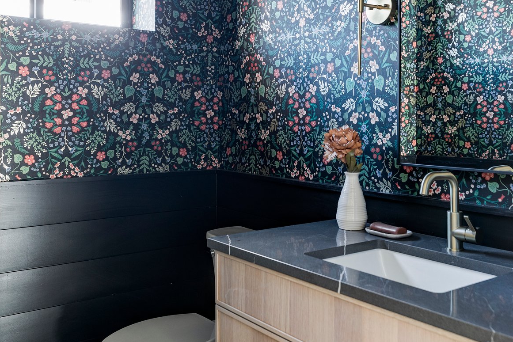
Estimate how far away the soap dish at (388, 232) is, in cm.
176.4
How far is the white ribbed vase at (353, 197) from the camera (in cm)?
191.4
